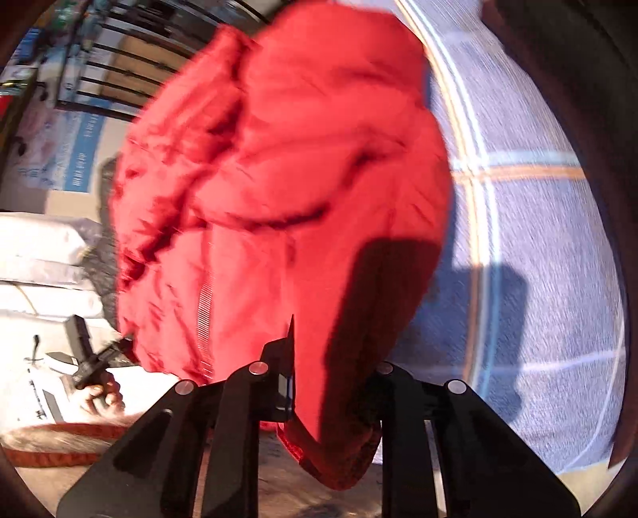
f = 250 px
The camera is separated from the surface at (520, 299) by 145mm.
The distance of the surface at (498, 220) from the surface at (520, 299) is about 67mm.
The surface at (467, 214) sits 172mm from the camera.
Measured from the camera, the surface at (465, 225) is 173mm away.
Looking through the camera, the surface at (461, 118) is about 165mm away.
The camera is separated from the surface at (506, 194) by 152mm.
